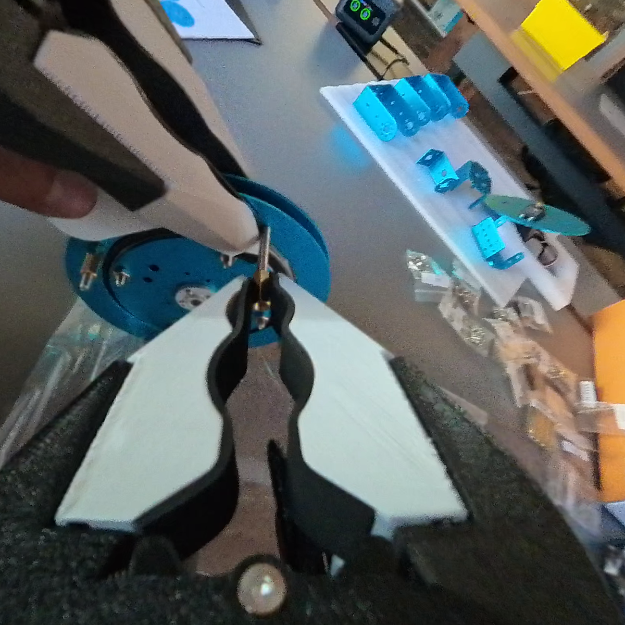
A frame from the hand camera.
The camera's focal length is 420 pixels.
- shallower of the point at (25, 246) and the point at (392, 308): the point at (25, 246)
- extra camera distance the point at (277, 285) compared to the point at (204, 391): 1.6 inches
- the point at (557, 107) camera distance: 45.3 inches
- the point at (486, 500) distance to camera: 2.7 inches
